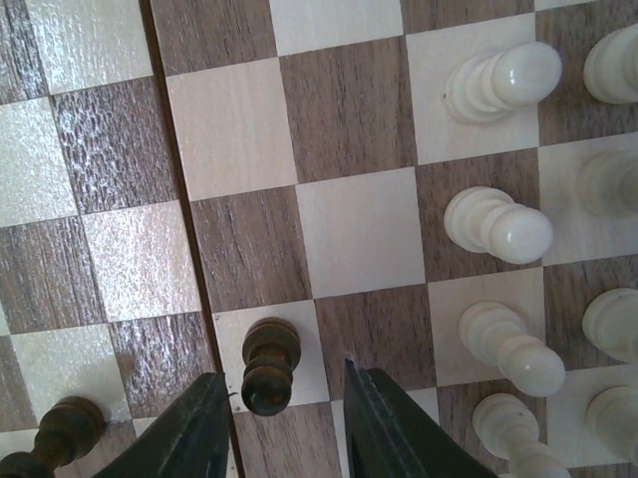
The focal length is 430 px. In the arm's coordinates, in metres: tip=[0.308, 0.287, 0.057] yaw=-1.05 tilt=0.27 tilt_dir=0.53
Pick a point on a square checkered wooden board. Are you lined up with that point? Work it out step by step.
Square checkered wooden board: pixel (197, 191)
Spot straight below the gripper: (294, 394)
Error right in the image ≈ -0.024 m
Error up in the image ≈ 0.044 m
Image right, in the arm's axes = (cos(yaw), sin(yaw)) = (cos(-1.05), sin(-1.05)) = (0.498, -0.867)
Image up, in the arm's axes = (-sin(yaw), cos(yaw)) = (0.867, 0.498)
Move = error right × image right + error up × image up = -0.024 × (0.498, -0.867) + 0.044 × (0.867, 0.498) = (0.026, 0.043) m
New position = tip + move = (0.308, 0.287) + (0.026, 0.043) = (0.334, 0.330) m
Distance to move = √(0.026² + 0.043²) = 0.050 m
Lined up (within 0.02 m)? 0.050 ≥ 0.02, so no
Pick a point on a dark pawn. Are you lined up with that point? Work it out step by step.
Dark pawn: pixel (270, 344)
Spot straight below the gripper: (294, 394)
Error right in the image ≈ -0.006 m
Error up in the image ≈ 0.007 m
Image right, in the arm's axes = (cos(yaw), sin(yaw)) = (cos(-1.05), sin(-1.05)) = (0.498, -0.867)
Image up, in the arm's axes = (-sin(yaw), cos(yaw)) = (0.867, 0.498)
Move = error right × image right + error up × image up = -0.006 × (0.498, -0.867) + 0.007 × (0.867, 0.498) = (0.003, 0.009) m
New position = tip + move = (0.308, 0.287) + (0.003, 0.009) = (0.311, 0.296) m
Distance to move = √(0.003² + 0.009²) = 0.009 m
Lined up (within 0.02 m)? 0.009 < 0.02, so yes
